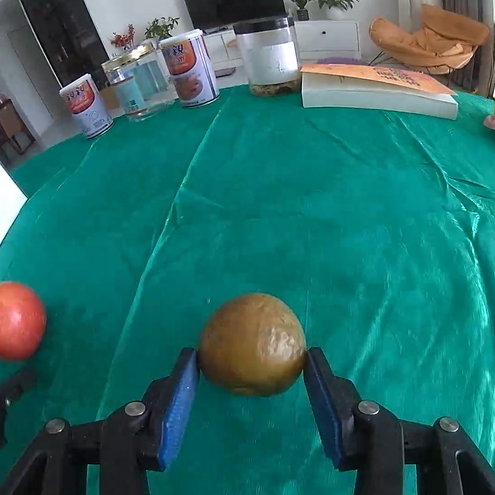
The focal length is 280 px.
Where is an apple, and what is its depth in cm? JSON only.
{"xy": [12, 319], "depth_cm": 15.7}
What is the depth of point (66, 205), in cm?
32.4
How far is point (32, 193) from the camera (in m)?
0.40
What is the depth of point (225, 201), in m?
0.25
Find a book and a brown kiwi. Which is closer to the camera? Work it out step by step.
Book: pixel (378, 90), depth ≈ 26.4 cm
Brown kiwi: pixel (253, 344), depth ≈ 11.2 cm
Compare the depths: 11.2 < 26.4
Closer to the camera: brown kiwi
